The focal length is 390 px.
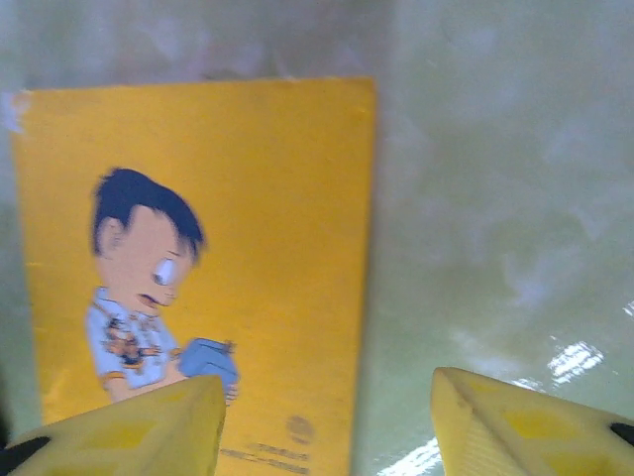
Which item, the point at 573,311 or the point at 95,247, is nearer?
the point at 573,311

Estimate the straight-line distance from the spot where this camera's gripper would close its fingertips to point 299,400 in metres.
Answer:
0.04

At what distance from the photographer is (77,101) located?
0.443 ft

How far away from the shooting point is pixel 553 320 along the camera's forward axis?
0.343 feet

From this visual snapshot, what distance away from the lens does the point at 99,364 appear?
0.15 m

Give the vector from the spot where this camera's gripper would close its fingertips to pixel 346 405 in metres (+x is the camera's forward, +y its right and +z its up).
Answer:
(0.031, 0.007, -0.017)

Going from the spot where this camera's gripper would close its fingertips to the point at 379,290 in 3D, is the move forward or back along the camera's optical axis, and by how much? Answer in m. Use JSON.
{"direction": "forward", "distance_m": 0.027}

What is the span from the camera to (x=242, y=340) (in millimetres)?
128

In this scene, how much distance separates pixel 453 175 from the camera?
107 millimetres

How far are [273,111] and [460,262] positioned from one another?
0.07 metres

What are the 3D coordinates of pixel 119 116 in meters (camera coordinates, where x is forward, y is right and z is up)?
(0.130, -0.068, 0.042)

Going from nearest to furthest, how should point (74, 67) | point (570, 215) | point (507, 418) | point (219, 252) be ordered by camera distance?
point (507, 418), point (570, 215), point (219, 252), point (74, 67)

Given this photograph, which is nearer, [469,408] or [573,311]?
[469,408]

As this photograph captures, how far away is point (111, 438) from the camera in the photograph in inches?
2.79

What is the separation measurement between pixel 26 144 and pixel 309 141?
11.6 centimetres

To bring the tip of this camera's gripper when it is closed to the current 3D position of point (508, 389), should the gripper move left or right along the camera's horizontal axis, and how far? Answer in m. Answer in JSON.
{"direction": "right", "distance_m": 0.036}

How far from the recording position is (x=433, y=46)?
0.339ft

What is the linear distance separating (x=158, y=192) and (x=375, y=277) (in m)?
0.08

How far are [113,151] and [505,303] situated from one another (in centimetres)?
13.6

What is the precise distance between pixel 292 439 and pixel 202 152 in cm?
10.1

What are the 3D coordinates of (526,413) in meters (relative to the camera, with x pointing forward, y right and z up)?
(0.070, 0.038, -0.032)

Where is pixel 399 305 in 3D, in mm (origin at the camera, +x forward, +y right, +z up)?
(119, 25, -21)

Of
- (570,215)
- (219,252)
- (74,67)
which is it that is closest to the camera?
(570,215)

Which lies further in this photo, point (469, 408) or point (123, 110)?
point (123, 110)

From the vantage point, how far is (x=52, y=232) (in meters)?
0.15

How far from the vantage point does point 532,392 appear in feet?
0.25

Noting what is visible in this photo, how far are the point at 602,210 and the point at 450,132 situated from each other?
43mm
